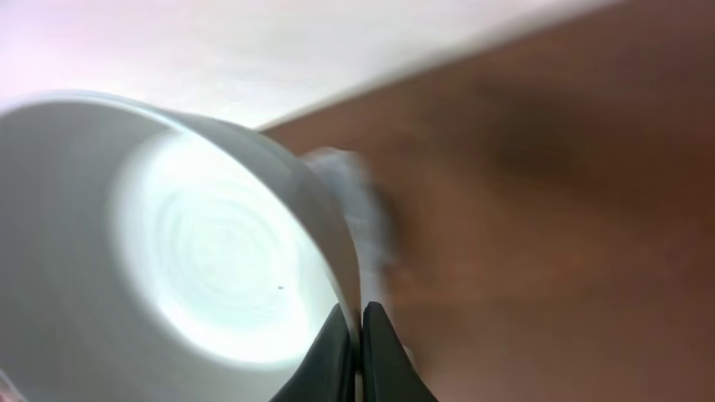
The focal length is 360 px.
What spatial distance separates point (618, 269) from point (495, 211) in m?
0.126

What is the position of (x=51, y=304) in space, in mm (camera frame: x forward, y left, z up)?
(125, 105, -37)

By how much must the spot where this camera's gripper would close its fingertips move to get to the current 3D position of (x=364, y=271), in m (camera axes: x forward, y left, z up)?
(0.361, -0.013, -0.056)

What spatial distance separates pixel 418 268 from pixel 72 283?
350 mm

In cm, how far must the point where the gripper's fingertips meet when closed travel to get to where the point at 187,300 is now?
7.8

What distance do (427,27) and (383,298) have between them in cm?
34.6

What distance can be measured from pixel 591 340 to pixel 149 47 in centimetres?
59.2

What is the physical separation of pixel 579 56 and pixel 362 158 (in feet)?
0.982

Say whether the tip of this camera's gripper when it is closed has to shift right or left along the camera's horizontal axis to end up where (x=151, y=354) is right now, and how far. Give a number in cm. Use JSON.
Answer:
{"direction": "left", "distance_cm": 7.8}

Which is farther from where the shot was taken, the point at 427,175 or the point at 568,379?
the point at 427,175

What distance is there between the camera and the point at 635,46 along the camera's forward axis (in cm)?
41.2

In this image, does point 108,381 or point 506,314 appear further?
point 506,314

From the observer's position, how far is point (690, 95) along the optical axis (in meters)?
0.368

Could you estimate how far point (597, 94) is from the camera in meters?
0.410

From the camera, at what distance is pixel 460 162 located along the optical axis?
0.455 m

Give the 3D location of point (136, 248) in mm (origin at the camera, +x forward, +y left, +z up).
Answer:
(135, 81, -18)

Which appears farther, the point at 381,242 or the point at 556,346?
the point at 381,242

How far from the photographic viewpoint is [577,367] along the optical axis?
326 mm

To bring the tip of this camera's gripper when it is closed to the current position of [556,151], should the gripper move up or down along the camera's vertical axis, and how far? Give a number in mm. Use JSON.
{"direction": "up", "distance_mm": 89}

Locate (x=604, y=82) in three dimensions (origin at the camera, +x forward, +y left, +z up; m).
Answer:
(0.412, -0.288, 0.135)

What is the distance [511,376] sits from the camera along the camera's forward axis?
34.6cm

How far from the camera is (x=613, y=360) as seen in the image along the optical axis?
12.46 inches

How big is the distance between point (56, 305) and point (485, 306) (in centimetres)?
35.9

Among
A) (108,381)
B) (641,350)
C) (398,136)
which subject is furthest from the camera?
(398,136)

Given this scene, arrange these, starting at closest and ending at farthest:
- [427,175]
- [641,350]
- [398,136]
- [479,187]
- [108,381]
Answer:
[108,381] → [641,350] → [479,187] → [427,175] → [398,136]

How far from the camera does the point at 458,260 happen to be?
410mm

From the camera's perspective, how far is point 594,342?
327 millimetres
